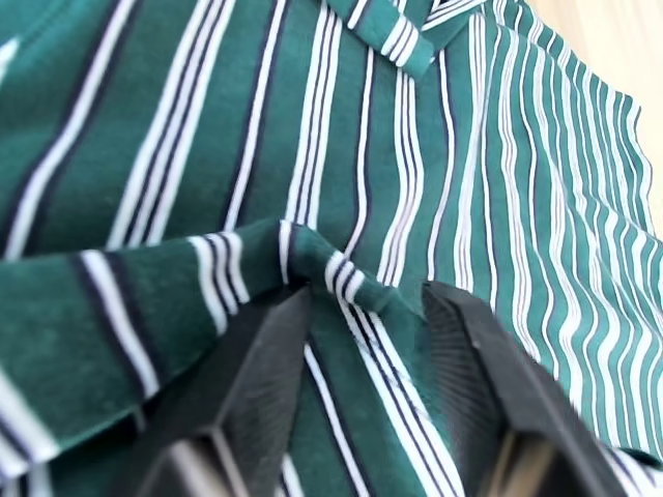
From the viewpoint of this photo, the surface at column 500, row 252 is 15.9 centimeters away.
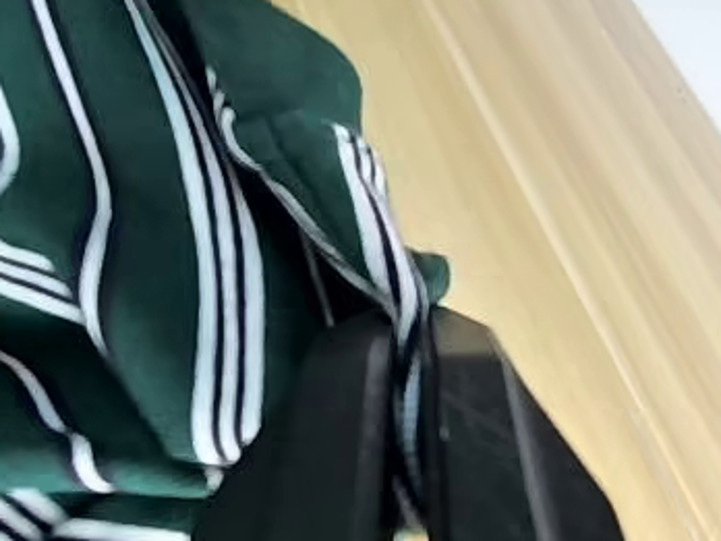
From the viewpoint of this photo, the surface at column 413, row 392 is 7.7 centimeters away.
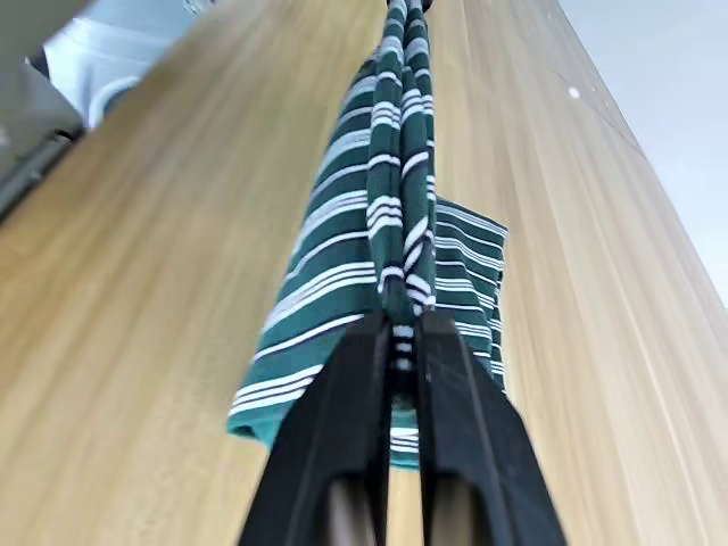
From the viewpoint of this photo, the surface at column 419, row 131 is 13.5 centimeters away.
